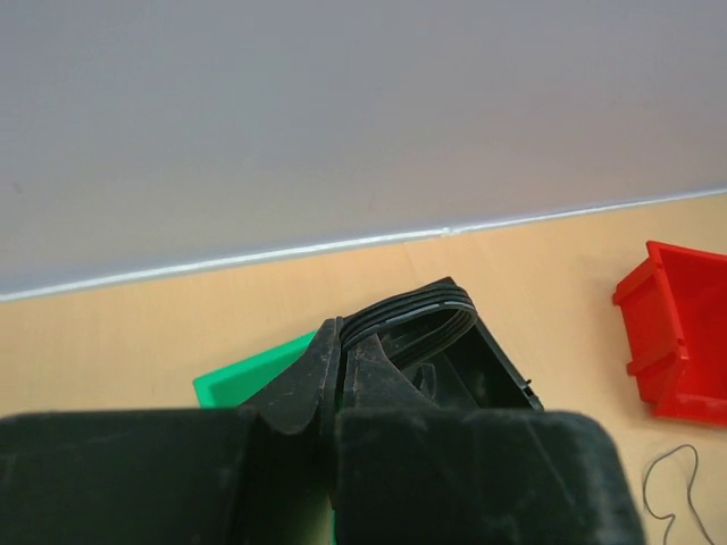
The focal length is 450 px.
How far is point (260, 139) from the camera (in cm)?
36.4
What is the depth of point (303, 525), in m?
0.064
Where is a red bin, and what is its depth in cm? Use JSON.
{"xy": [685, 357], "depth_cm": 40.5}
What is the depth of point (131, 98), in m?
0.304
